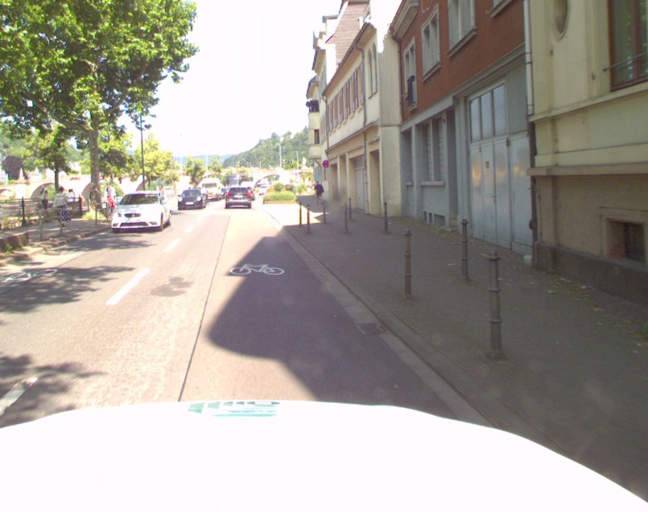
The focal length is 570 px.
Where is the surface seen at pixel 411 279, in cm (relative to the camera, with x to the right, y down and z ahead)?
(120, 31, 875)

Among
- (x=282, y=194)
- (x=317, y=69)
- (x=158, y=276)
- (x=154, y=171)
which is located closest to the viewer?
(x=158, y=276)

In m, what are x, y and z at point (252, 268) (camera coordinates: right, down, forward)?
(-1.38, 0.21, 10.51)

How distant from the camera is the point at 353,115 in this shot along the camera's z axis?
29.5 meters

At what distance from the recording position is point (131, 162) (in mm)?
50449

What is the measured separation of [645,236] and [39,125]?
3087 centimetres

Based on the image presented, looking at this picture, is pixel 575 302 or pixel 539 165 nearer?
pixel 575 302

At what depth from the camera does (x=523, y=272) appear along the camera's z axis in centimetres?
896

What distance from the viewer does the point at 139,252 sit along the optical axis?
12775 mm

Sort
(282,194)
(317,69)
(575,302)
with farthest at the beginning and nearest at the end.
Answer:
(317,69), (282,194), (575,302)

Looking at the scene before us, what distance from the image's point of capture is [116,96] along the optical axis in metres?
25.4

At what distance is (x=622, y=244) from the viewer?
7.54 m

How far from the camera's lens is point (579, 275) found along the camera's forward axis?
818 centimetres

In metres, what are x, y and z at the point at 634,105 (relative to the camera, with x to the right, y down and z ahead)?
(3.27, -1.65, 6.64)

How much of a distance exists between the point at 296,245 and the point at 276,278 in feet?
16.7

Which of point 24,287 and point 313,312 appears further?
point 24,287

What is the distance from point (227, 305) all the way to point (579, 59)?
5549mm

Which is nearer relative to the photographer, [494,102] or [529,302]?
[529,302]

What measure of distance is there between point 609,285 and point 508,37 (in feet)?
17.8

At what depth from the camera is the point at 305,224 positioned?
19.9 metres

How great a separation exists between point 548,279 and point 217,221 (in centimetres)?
1625

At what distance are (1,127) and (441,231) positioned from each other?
75.0 feet

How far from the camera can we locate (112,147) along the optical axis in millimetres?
46760
